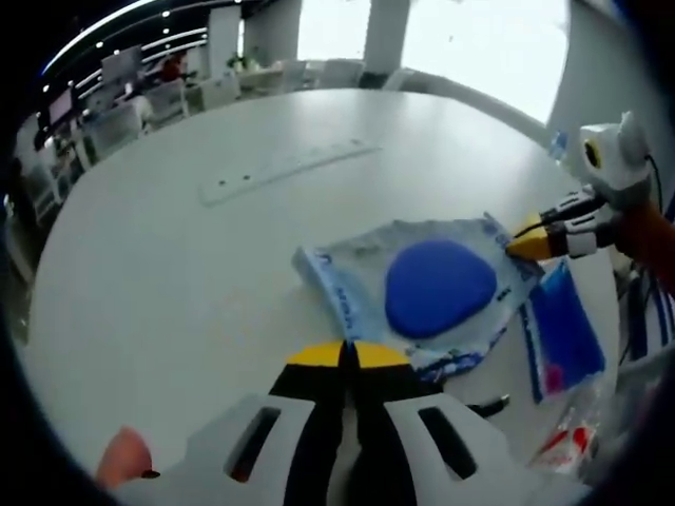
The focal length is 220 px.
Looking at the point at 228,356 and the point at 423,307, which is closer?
the point at 228,356

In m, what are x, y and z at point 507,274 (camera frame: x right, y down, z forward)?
(0.156, 0.026, 0.175)

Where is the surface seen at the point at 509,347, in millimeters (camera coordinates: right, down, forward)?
(139, 85, 139)

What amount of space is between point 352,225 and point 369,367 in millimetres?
150

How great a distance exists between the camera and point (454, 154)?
0.400 metres

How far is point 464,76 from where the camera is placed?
155.4 centimetres

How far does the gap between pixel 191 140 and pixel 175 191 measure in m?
0.227

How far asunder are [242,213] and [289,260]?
3.34 inches

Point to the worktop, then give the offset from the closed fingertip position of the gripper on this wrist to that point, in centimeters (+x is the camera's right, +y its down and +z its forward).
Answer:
[190,274], offset (-13.3, -2.7, 3.5)

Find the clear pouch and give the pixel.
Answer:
(422, 290)

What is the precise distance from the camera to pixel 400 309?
147 millimetres

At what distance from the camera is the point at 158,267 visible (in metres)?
0.157

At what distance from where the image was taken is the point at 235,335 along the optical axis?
13.3 cm

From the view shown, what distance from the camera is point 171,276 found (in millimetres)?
153

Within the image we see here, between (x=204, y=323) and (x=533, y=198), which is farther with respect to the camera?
(x=533, y=198)

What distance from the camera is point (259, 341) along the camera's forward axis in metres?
0.134

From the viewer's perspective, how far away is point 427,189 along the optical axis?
0.927ft

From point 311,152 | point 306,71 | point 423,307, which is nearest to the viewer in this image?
point 423,307

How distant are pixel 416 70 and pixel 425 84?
229 mm
